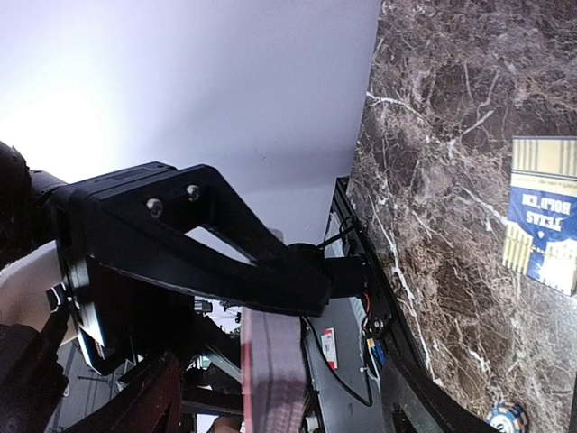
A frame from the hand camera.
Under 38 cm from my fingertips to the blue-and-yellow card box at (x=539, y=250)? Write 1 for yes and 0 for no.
1

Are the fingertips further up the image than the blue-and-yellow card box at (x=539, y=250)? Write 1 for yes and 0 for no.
0

